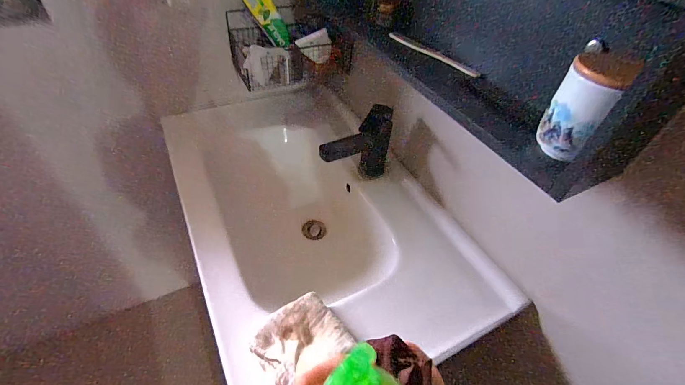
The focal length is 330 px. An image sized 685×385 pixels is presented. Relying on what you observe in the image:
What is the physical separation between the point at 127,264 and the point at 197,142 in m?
0.57

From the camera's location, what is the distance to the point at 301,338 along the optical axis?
46.9cm

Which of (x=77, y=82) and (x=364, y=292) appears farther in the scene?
(x=77, y=82)

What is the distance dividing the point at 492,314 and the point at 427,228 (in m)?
0.19

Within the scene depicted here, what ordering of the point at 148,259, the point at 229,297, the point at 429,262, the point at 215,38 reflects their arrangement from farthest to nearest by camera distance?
the point at 148,259, the point at 215,38, the point at 429,262, the point at 229,297

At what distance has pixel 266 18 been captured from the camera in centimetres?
75.9

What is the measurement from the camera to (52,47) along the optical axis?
2.494 ft

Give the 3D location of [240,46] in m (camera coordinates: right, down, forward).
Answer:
(-0.260, -0.372, 0.830)

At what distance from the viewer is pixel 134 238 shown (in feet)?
3.63

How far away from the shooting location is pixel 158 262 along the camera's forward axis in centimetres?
115.4

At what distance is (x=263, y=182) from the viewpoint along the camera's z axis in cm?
90.3

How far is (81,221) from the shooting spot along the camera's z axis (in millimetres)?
993

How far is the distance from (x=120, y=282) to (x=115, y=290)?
0.03m

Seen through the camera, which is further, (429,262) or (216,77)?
(216,77)

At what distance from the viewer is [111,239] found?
1.06 meters

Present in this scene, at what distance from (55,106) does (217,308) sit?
755 millimetres

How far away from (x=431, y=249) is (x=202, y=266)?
418 mm

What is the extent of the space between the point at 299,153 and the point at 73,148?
0.64 meters

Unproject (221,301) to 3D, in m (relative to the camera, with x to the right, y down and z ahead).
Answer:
(-0.194, 0.175, 0.523)

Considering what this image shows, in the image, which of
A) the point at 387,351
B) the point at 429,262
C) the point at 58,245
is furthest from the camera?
the point at 58,245

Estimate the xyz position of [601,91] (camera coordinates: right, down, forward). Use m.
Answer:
(0.235, -0.092, 0.295)

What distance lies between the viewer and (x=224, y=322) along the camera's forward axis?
0.50 m

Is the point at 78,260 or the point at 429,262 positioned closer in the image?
the point at 429,262
